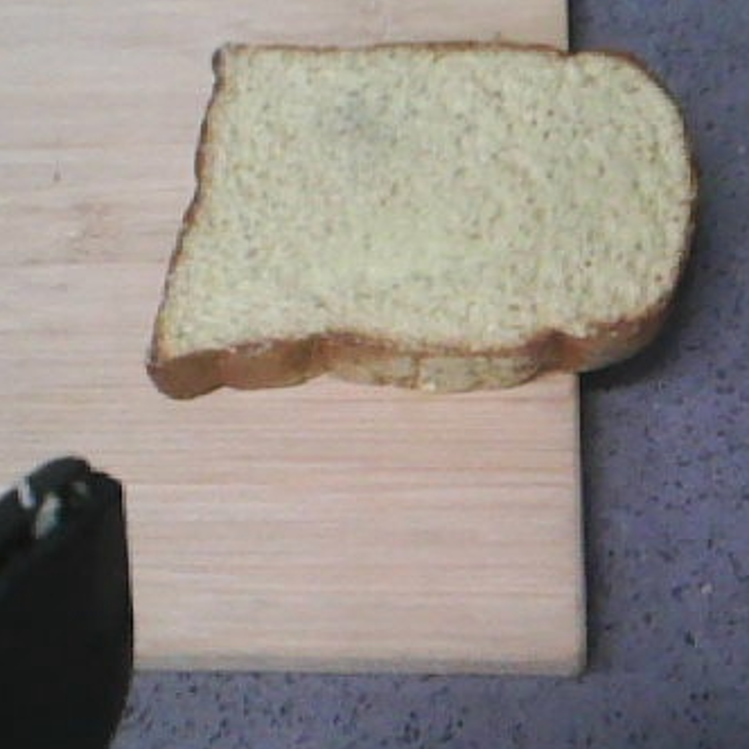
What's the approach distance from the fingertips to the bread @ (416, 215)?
188 millimeters
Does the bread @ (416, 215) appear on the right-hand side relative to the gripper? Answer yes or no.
no
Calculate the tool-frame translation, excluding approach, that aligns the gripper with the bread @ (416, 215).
left by 16 millimeters, down by 34 millimeters
